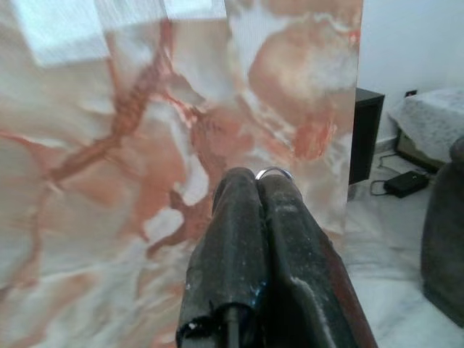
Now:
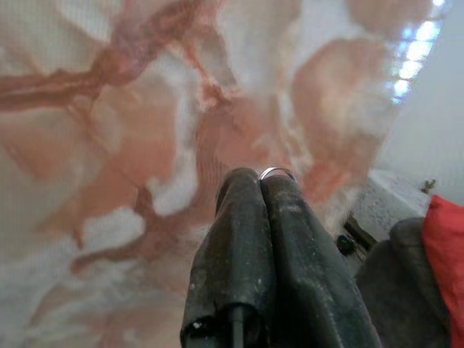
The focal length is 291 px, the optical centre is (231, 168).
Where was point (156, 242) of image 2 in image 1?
[196, 224]
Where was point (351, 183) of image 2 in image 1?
[341, 132]
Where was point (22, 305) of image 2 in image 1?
[127, 286]
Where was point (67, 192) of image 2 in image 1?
[125, 208]
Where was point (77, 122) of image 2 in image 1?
[115, 165]
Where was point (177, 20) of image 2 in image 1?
[149, 80]
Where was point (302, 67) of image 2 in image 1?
[252, 67]
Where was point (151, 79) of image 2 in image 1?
[148, 121]
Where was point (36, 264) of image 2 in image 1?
[125, 258]
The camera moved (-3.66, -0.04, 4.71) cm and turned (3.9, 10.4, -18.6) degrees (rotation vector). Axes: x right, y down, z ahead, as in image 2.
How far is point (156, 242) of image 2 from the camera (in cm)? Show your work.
In image 1: (196, 224)
Lens distortion: small
Without the rotation = (196, 224) rotated by (-3.9, -10.4, 18.6) degrees = (120, 224)
Disparity in x = 120 − 156 = -36 px
Pixels from centre = 120 − 231 = -111 px
Depth = (focal length × move right − pixels from centre × move ahead) ÷ disparity = (291 × (-3.66) − (-111) × 4.71) ÷ (-36) = (-1065.06 − (-522.81)) ÷ (-36) = -542.25 ÷ (-36) = 15.1 cm
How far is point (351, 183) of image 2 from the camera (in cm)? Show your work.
In image 1: (341, 132)
Lens distortion: small
Without the rotation = (341, 132) rotated by (-3.9, -10.4, 18.6) degrees = (287, 180)
Disparity in x = 287 − 351 = -64 px
Pixels from centre = 287 − 231 = 56 px
Depth = (focal length × move right − pixels from centre × move ahead) ÷ disparity = (291 × (-3.66) − 56 × 4.71) ÷ (-64) = (-1065.06 − 263.76) ÷ (-64) = -1328.82 ÷ (-64) = 20.8 cm
